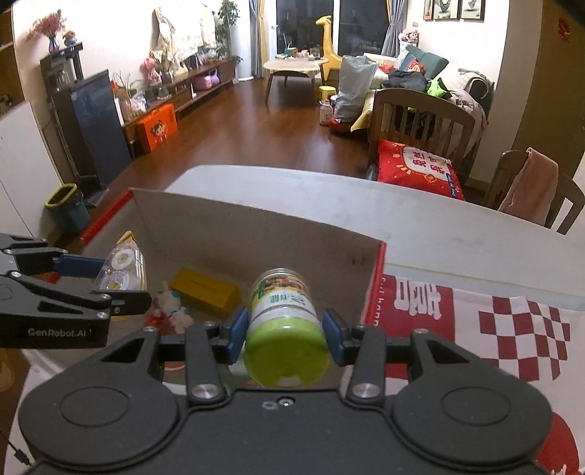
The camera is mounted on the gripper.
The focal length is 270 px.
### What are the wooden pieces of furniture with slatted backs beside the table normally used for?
Sitting on

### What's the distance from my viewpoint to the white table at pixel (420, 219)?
approximately 15.6 in

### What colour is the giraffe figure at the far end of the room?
Yellow-orange

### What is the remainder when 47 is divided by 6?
The remainder is 5, because 6 times 7 is 42.

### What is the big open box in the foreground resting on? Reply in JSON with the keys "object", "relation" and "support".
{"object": "open box", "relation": "on", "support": "table"}

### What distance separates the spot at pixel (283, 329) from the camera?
approximately 4.4 in

